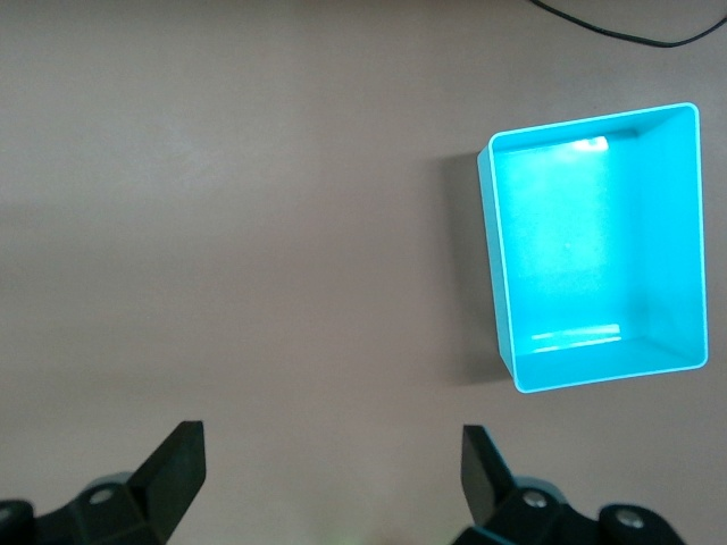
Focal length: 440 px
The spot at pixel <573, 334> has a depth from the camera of 64 centimetres.
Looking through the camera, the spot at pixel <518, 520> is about 10 centimetres away.
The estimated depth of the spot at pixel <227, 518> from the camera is 69 centimetres.
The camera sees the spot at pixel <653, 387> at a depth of 65 centimetres.
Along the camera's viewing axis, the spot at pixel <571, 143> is 60 centimetres out.
